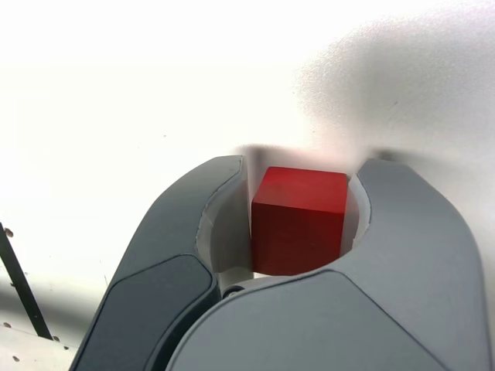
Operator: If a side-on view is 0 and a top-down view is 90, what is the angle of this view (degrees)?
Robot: 60°
